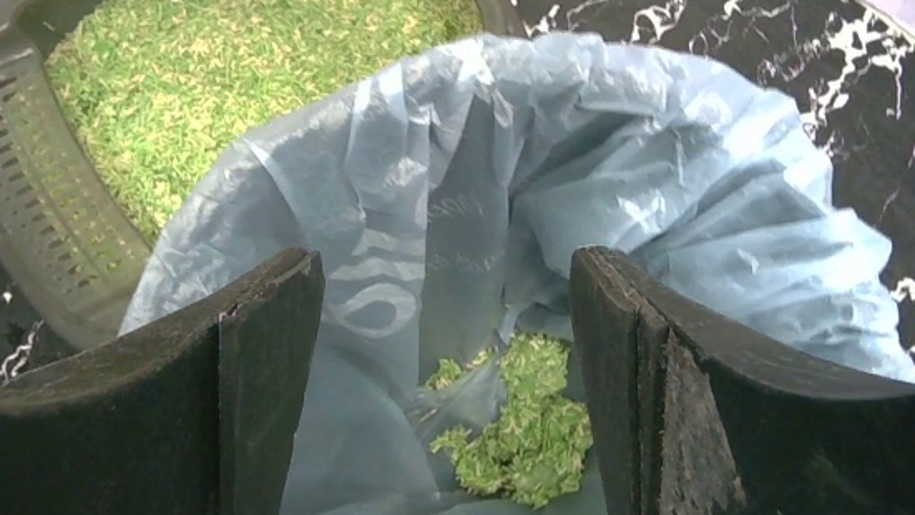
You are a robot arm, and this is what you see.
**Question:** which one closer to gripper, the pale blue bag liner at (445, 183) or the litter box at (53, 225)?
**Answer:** The pale blue bag liner

